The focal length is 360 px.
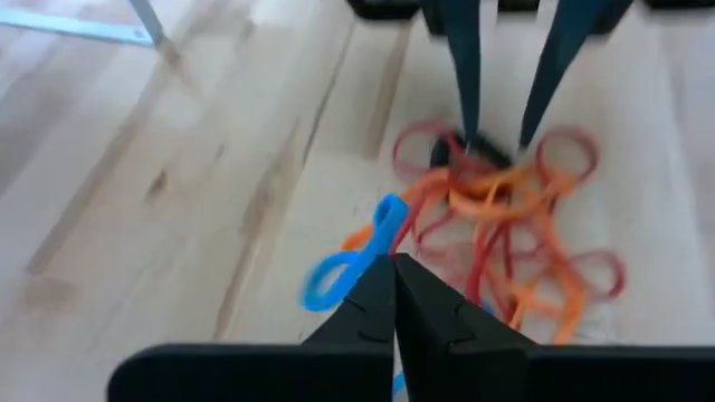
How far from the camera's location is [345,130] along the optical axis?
9.26 inches

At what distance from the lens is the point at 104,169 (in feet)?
0.75

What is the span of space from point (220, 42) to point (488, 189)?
231 millimetres

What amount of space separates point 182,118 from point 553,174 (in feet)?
0.79

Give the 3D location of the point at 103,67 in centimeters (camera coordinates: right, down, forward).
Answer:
(-19.6, -10.5, 27.3)

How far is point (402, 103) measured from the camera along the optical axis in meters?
0.24

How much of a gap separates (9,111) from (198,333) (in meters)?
0.23

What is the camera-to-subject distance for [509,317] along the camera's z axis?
17.7 centimetres

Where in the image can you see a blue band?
(341, 274)

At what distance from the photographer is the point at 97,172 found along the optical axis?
0.748ft

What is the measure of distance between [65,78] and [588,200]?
14.57 inches

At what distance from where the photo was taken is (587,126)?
0.23 m

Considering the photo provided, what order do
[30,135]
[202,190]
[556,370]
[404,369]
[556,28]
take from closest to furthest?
1. [556,370]
2. [404,369]
3. [556,28]
4. [202,190]
5. [30,135]

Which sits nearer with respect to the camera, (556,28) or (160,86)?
(556,28)

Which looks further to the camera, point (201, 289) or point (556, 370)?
point (201, 289)

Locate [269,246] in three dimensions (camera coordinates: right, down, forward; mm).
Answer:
(-50, 23, 200)

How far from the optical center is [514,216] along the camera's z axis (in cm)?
19.6

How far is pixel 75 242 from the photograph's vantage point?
20.6 centimetres
